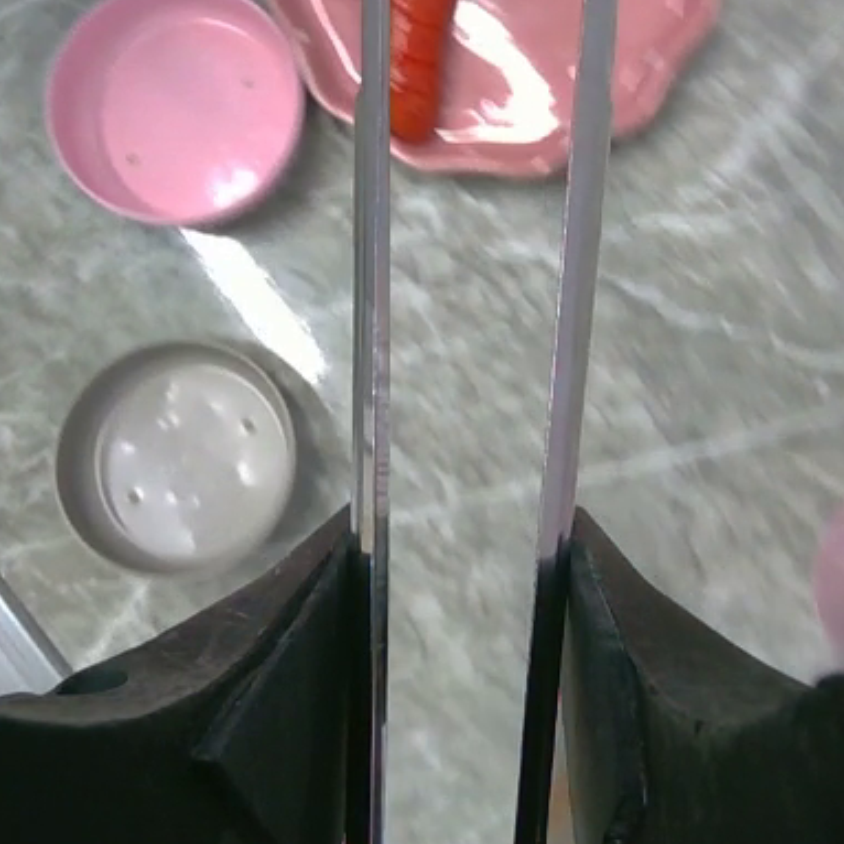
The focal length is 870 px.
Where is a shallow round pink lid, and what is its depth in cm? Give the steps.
Pixel: (177, 100)
Opposite edges: (47, 101), (303, 101)
Span in the image = 303 − 47 = 256 px
Real span ≈ 11.1 cm
Distance = focal length × real span / span in the image = 870 × 11.1 / 256 = 37.7 cm
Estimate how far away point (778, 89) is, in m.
0.38
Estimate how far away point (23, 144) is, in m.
0.42
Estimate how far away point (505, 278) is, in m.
0.40
